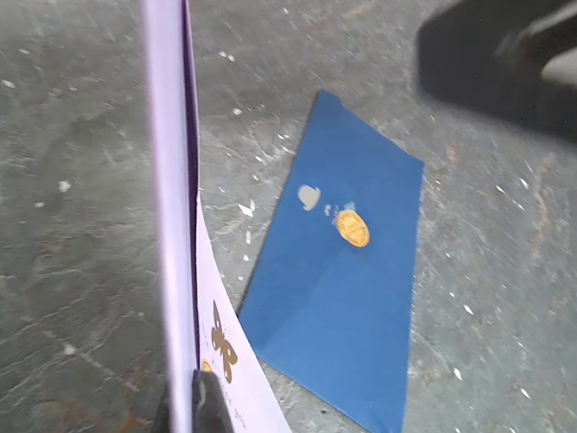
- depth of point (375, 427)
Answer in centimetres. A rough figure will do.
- 24 centimetres
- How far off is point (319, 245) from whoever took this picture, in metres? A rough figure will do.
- 0.28 metres
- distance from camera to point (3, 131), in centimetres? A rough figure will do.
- 18 centimetres
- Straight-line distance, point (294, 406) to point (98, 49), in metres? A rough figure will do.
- 0.23 metres
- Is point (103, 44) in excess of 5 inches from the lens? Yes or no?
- yes
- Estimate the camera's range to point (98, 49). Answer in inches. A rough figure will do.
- 10 inches
